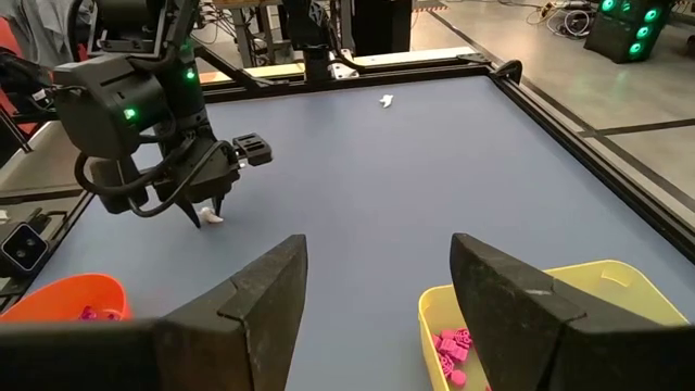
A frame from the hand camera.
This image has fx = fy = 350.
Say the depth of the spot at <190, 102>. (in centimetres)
That's 33.8 centimetres.

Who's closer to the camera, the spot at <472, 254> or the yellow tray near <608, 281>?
Closer: the spot at <472, 254>

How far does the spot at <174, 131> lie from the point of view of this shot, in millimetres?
It's 339 millimetres away.

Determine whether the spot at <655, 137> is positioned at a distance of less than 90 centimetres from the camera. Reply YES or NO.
NO

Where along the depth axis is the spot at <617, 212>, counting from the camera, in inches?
16.8 inches from the camera.

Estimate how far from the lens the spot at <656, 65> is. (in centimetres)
Approximately 267.0 centimetres.

